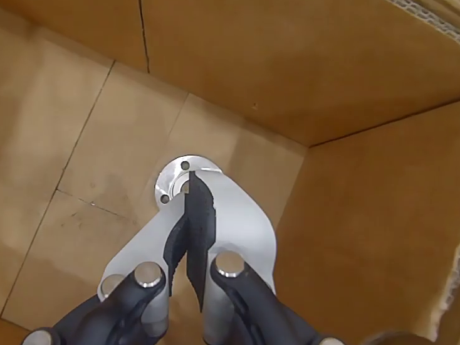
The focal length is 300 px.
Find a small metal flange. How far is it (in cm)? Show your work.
Location: (176, 175)
Endpoints: (154, 190), (208, 159)
Size in pixels = sqrt((208 - 154)**2 + (190 - 159)**2) = 62 px
True size ~ 4.9 cm
Distance from the camera = focal length * true size / size in pixels = 300 * 4.9 / 62 = 23.7 cm
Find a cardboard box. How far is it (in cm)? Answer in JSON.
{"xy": [240, 32], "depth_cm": 13.1}
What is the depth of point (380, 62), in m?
0.113
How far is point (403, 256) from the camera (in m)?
0.114
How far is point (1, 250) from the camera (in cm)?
23.3
